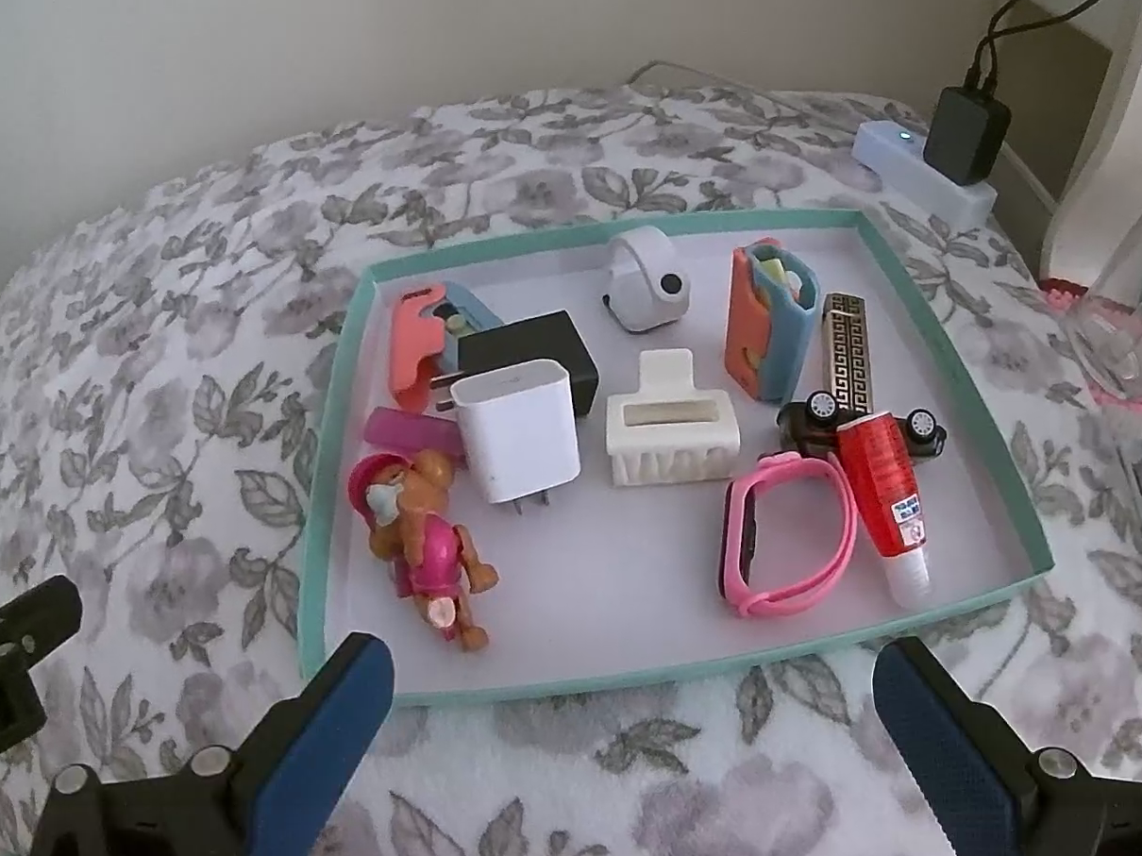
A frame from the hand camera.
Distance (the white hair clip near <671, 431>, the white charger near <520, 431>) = 5.8 centimeters
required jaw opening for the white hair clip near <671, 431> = 5.1 centimeters
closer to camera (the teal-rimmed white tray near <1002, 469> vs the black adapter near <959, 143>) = The teal-rimmed white tray
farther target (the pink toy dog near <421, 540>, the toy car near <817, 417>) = The toy car
